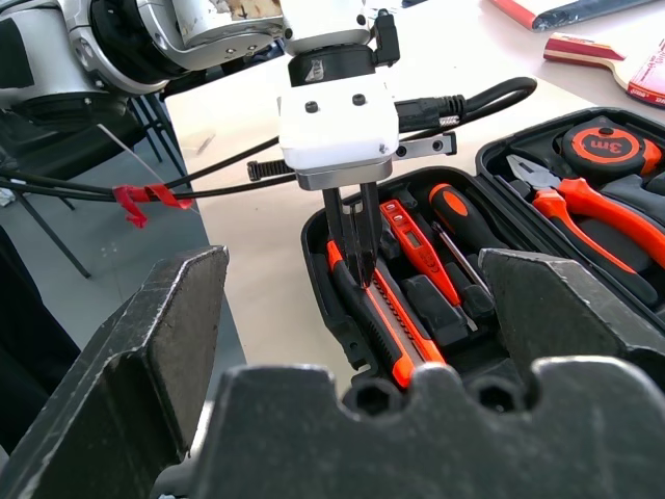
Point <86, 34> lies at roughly 22.7 centimeters from the camera.
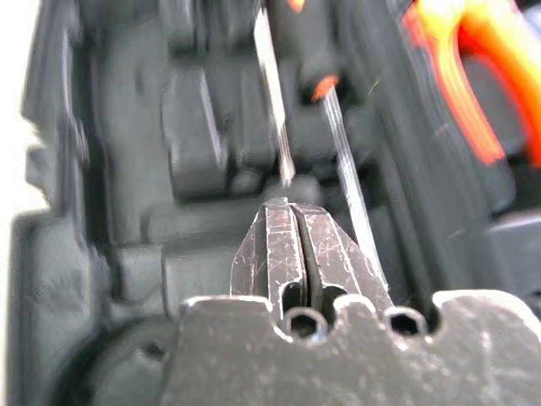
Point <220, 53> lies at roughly 14.9 centimeters from the camera.
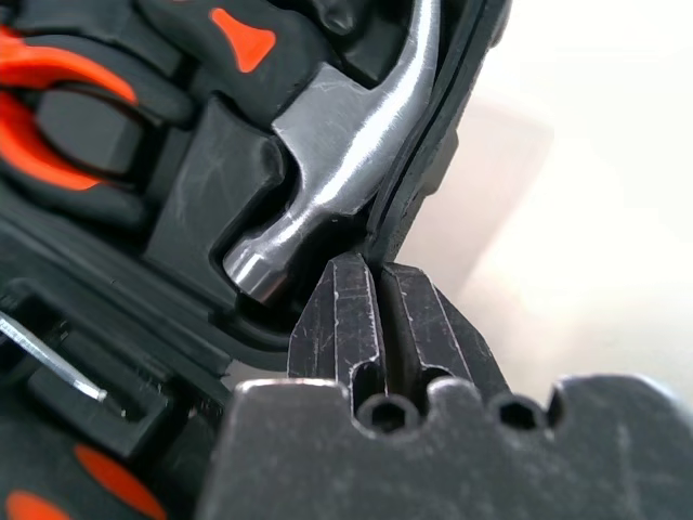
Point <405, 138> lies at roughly 9.6 centimeters from the camera.
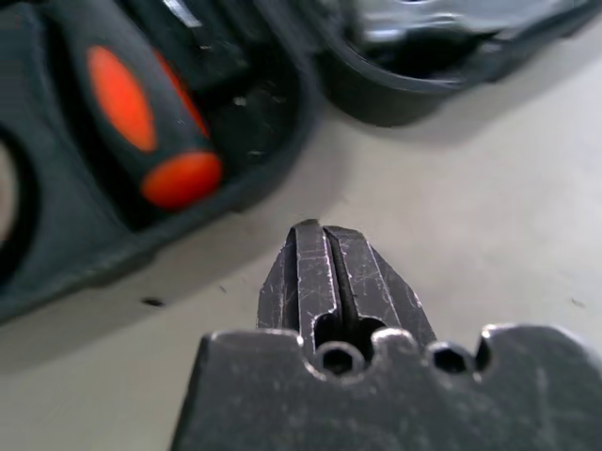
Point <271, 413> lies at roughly 4.3 centimeters from the camera.
